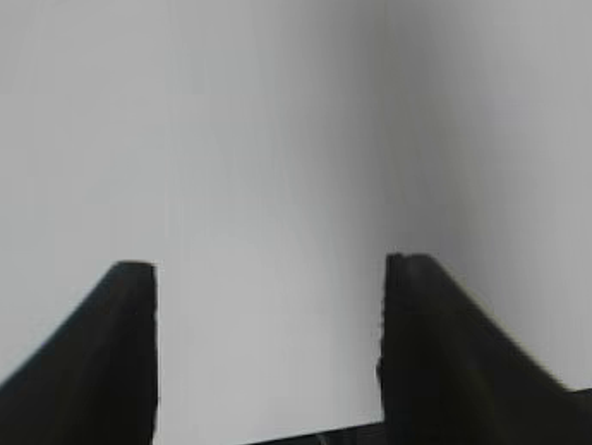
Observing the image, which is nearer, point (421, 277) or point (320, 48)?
point (421, 277)

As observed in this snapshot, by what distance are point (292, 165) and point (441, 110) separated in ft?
0.229

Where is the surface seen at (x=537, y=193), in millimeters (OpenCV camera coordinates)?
(104, -13, 367)

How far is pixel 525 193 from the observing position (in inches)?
14.47

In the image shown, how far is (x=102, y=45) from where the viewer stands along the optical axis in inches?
14.66

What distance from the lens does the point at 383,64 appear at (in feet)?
1.203

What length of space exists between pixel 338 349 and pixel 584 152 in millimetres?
136

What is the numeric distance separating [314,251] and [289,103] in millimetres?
66

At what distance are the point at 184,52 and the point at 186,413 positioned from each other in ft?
0.526

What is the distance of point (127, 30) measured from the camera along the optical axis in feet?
1.219

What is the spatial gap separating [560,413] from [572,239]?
30.1 centimetres

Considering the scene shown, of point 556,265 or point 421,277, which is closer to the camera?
point 421,277

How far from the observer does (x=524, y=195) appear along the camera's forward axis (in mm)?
368

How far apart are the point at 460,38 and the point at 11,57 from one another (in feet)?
0.661

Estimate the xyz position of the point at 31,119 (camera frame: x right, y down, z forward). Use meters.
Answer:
(-0.119, -0.046, 0.376)

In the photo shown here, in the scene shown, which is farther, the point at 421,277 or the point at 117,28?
the point at 117,28

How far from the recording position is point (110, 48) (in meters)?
0.372

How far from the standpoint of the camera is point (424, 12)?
364 mm

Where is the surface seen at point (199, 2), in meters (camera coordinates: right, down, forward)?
(-0.043, -0.098, 0.369)

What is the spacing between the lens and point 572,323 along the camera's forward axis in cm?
37.1

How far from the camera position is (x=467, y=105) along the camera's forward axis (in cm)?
36.6
